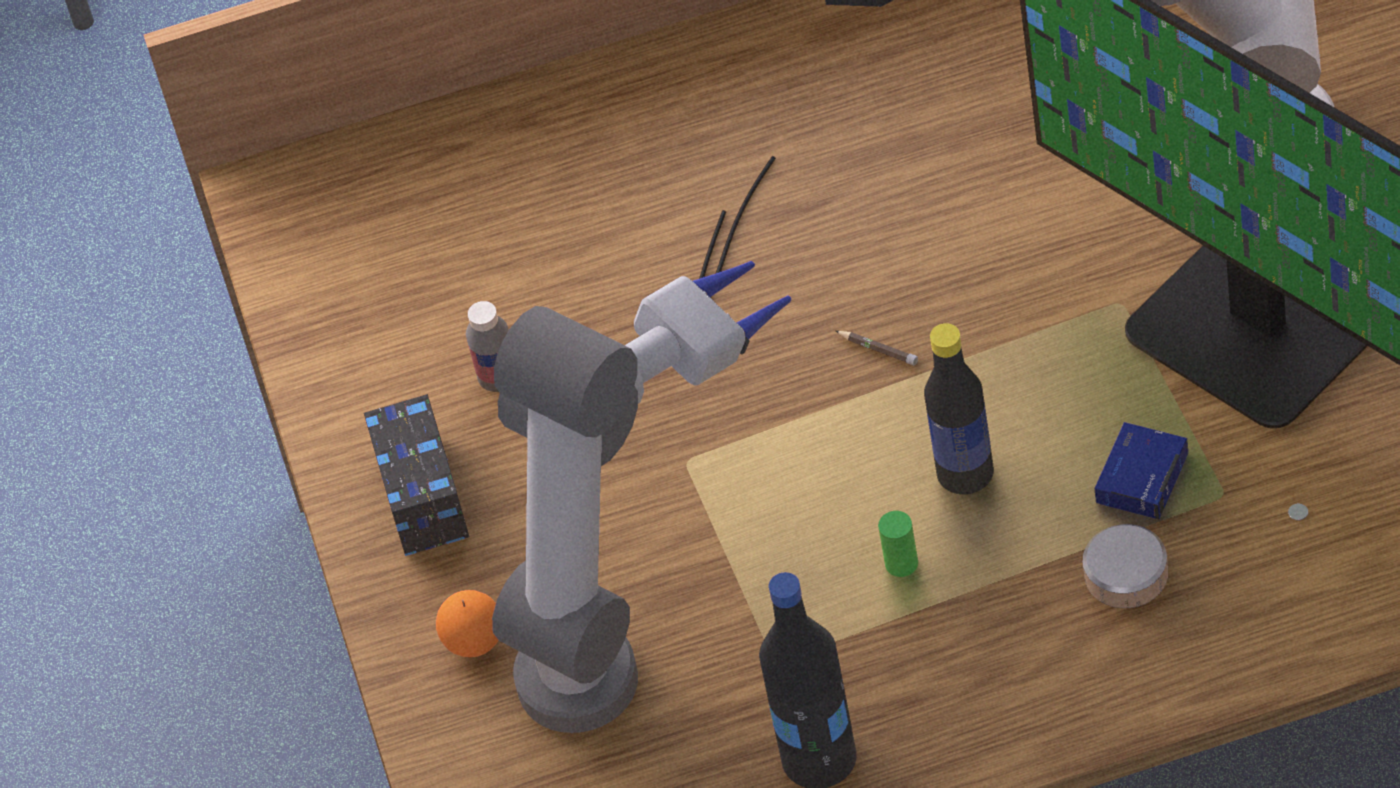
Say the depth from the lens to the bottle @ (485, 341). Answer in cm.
531 centimetres.
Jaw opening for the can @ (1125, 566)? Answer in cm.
8 centimetres.
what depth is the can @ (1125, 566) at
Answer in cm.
509 centimetres.
